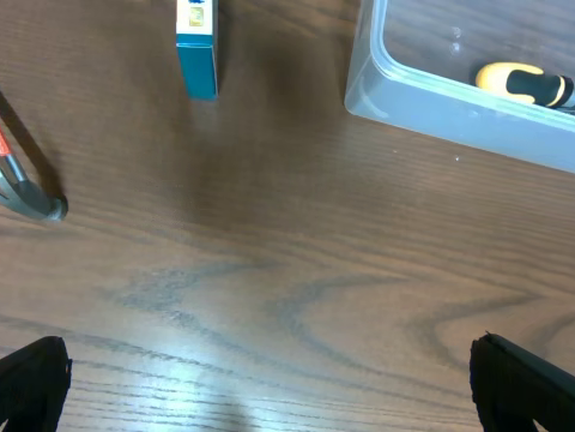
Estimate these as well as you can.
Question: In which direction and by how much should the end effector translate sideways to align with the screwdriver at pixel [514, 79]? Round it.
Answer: Roughly 7 inches right for the screwdriver at pixel [514, 79].

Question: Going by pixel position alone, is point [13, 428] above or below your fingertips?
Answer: Point [13, 428] appears below the fingertips in the photo.

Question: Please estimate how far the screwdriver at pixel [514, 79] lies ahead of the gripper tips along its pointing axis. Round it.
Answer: Around 9 inches forward.

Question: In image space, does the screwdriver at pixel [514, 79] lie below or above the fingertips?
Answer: The screwdriver at pixel [514, 79] appears above the fingertips in the frame.

